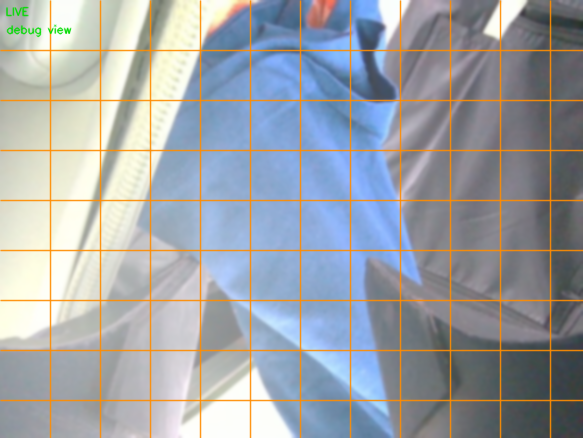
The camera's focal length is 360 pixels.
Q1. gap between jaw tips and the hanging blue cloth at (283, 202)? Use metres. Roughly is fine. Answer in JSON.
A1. {"answer_m": 0.03}

